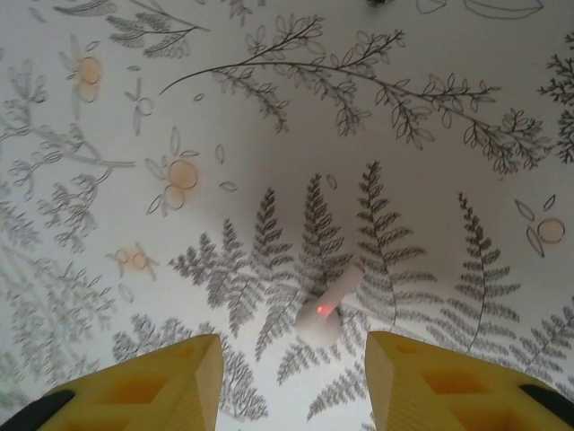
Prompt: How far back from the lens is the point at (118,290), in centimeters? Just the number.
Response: 15.4

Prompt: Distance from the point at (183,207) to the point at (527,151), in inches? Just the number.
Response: 4.7

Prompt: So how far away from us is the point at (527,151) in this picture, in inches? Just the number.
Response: 4.0

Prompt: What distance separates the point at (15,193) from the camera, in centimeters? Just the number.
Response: 16.2

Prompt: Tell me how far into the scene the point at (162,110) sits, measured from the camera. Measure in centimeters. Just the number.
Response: 13.4

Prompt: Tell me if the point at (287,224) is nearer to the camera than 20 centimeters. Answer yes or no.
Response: yes

